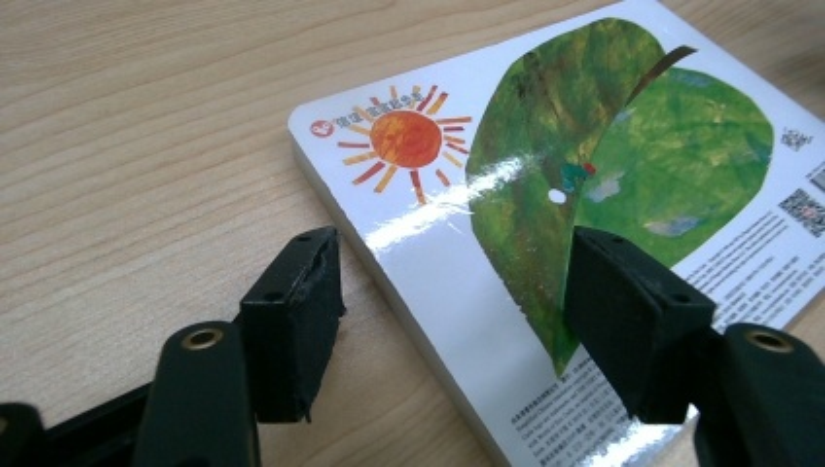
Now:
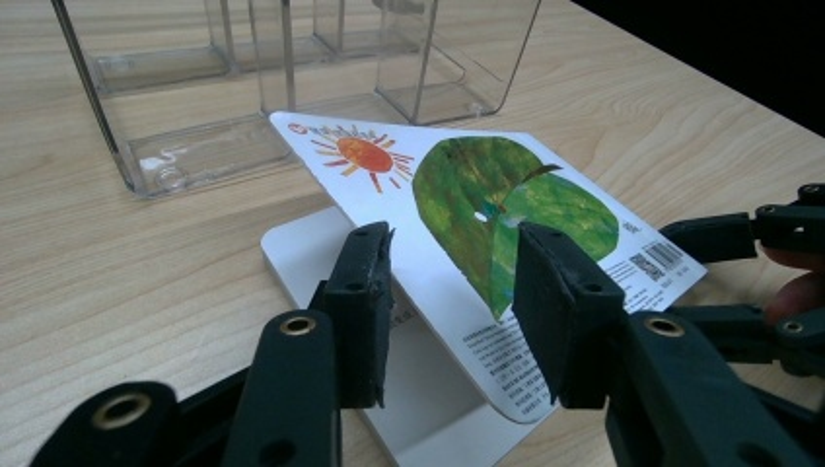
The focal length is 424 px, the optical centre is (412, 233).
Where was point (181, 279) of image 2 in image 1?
[281, 40]
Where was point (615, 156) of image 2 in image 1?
out of view
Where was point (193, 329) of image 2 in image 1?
[306, 83]
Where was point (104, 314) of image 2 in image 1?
[210, 67]
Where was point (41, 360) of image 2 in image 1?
[161, 102]
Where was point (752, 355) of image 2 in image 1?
out of view
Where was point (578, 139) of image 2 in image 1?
out of view
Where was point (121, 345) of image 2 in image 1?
[236, 93]
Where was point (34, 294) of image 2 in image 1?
[132, 46]
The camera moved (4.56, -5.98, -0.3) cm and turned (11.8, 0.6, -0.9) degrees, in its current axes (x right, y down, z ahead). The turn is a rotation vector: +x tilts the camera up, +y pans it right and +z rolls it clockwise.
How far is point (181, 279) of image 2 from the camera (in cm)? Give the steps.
Same point in image 1: (281, 40)
Lens distortion: small
Without the rotation = (281, 40) rotated by (-11.8, -0.6, 0.9) degrees = (287, 135)
Disparity in y = 135 - 279 = -144 px
Pixels from centre = 135 - 233 = -98 px
Depth = (focal length · move down - pixels from centre · move ahead) / disparity = (424 · (-5.98) - (-98) · (-0.3)) / (-144) = (-2535.52 - 29.4) / (-144) = -2564.92 / (-144) = 17.8 cm
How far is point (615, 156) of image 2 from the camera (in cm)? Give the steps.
Same point in image 1: out of view, so can't triangulate
Depth ≈ 30.0 cm
